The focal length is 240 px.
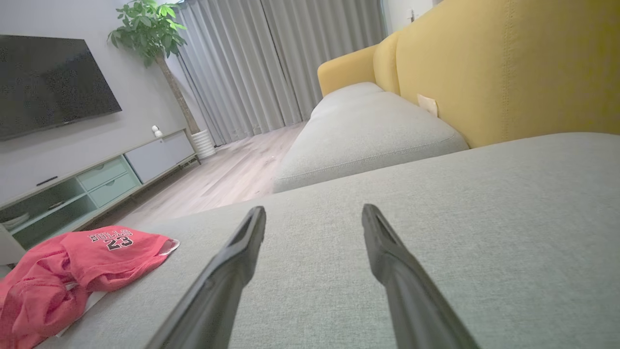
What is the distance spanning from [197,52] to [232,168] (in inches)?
93.00

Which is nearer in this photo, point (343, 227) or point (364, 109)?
point (343, 227)

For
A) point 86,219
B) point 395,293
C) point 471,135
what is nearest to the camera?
point 395,293

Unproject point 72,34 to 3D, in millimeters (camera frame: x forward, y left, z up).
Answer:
(2189, 2338, 1568)

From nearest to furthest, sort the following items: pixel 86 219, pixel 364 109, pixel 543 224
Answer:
pixel 543 224 < pixel 364 109 < pixel 86 219

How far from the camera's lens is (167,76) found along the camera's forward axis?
120.60 inches

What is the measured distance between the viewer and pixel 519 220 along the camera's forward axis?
0.757 feet

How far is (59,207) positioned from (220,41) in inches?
116.72

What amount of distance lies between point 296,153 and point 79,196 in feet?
6.387

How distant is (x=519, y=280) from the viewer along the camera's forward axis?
0.181 metres

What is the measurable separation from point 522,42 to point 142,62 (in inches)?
152.78

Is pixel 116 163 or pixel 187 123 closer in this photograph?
pixel 116 163

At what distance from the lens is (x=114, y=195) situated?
6.520 feet

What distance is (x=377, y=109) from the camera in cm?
99.6

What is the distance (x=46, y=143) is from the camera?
6.098 ft

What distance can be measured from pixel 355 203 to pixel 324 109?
1.255m

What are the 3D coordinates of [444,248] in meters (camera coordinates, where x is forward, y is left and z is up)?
(0.227, -0.128, -0.052)

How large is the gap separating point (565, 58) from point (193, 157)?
330.7cm

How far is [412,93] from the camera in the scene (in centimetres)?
115.9

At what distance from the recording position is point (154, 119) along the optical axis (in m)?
3.002

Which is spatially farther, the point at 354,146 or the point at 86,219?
the point at 86,219

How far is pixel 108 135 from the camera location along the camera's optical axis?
238.0cm

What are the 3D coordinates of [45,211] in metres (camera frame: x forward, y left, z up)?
(1.588, 1.860, -0.121)
